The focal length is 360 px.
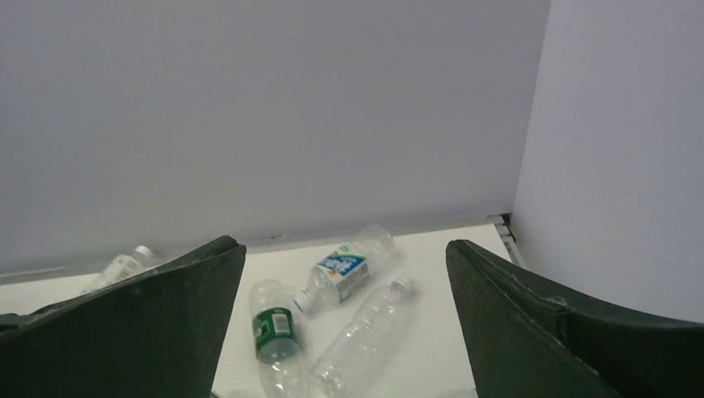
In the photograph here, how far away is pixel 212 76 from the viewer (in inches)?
21.30

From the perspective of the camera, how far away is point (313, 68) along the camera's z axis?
537mm

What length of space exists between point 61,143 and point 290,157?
0.388 m

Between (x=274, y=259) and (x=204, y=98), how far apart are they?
325 mm

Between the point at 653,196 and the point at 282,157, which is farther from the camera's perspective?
the point at 282,157

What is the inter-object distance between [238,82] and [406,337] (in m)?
0.465

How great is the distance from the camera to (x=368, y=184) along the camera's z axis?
0.674m

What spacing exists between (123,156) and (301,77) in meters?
0.351

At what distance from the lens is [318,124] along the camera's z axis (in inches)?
23.49

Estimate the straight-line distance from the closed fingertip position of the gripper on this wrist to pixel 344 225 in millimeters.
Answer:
591

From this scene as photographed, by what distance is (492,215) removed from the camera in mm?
728

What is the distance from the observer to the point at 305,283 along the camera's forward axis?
64.8cm

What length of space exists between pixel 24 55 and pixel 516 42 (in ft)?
2.348

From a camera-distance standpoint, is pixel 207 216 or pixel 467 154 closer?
pixel 467 154

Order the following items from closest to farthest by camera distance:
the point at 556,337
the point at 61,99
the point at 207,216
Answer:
the point at 556,337, the point at 61,99, the point at 207,216

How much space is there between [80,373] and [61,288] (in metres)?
0.890

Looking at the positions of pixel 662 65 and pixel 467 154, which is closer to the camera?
pixel 662 65

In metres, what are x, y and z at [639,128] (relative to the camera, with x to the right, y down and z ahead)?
(0.292, -0.070, 0.356)

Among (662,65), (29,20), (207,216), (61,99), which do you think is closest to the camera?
(662,65)

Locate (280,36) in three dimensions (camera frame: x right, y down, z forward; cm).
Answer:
(-9.8, -23.0, 50.8)

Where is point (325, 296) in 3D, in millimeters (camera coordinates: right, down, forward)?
(-38, 162, 584)

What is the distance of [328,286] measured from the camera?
0.578 m

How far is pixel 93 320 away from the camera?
0.065m

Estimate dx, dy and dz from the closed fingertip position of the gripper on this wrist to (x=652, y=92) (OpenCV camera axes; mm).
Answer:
(290, -118, 187)

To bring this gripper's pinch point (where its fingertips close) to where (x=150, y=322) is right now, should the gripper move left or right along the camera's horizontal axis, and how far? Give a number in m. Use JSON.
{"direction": "left", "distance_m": 0.043}

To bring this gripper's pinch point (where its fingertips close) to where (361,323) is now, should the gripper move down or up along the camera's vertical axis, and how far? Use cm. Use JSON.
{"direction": "down", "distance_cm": 16.2}

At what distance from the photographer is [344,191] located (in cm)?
68.4
